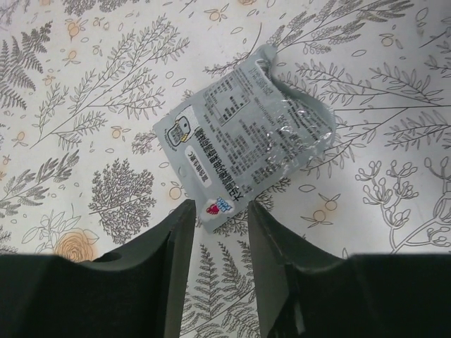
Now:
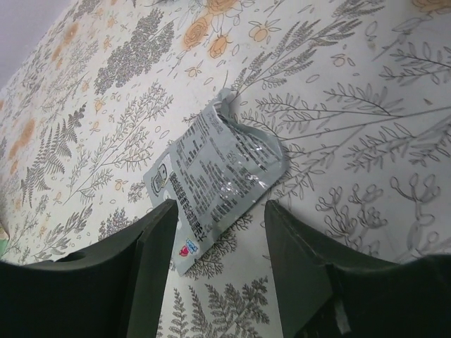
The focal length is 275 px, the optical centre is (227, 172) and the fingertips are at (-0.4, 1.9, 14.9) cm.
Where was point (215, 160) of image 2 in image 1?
[262, 123]
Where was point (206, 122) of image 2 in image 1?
[248, 80]
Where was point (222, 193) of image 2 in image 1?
[268, 156]
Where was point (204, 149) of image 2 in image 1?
[247, 109]
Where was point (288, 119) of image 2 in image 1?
[331, 90]
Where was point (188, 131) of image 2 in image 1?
[222, 85]
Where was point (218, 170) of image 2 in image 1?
[265, 133]
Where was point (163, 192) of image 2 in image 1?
[184, 147]
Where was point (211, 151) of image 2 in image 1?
[257, 112]
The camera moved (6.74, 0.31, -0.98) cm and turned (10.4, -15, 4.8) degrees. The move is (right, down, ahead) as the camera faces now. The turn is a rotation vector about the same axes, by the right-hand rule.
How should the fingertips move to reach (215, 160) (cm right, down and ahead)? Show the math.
Same point in image 1: (262, 123)
Lens distortion: small
Without the rotation = (262, 123) rotated by (-10.4, 15, -4.8) degrees = (336, 166)
Parallax in x = 336 - 215 = 121 px
Pixels from centre = 336 - 227 = 109 px
Depth = (focal length * move right - pixels from centre * move ahead) / parallax = (275 * 6.74 - 109 * (-0.98)) / 121 = (1853.5 - (-106.82)) / 121 = 1960.32 / 121 = 16.2 cm
Right of the camera = (x - centre x) * depth / focal length = (215 - 227) * 16.2 / 275 = -0.7 cm
Down from the camera = (y - centre y) * depth / focal length = (160 - 172) * 16.2 / 275 = -0.7 cm
Offset = (right, down, depth) - fingertips = (-0.7, -0.7, 16.2) - (-0.4, 1.9, 14.9) = (-0.3, -2.6, 1.3) cm
Would the fingertips close on that exact spot? no
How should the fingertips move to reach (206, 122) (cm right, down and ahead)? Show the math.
Same point in image 1: (248, 80)
Lens distortion: small
Without the rotation = (248, 80) rotated by (-10.4, 15, -4.8) degrees = (315, 125)
Parallax in x = 315 - 206 = 109 px
Pixels from centre = 315 - 227 = 88 px
Depth = (focal length * move right - pixels from centre * move ahead) / parallax = (275 * 6.74 - 88 * (-0.98)) / 109 = (1853.5 - (-86.24)) / 109 = 1939.74 / 109 = 17.8 cm
Right of the camera = (x - centre x) * depth / focal length = (206 - 227) * 17.8 / 275 = -1.4 cm
Down from the camera = (y - centre y) * depth / focal length = (122 - 172) * 17.8 / 275 = -3.2 cm
Offset = (right, down, depth) - fingertips = (-1.4, -3.2, 17.8) - (-0.4, 1.9, 14.9) = (-1.0, -5.1, 2.9) cm
Would the fingertips close on that exact spot? no
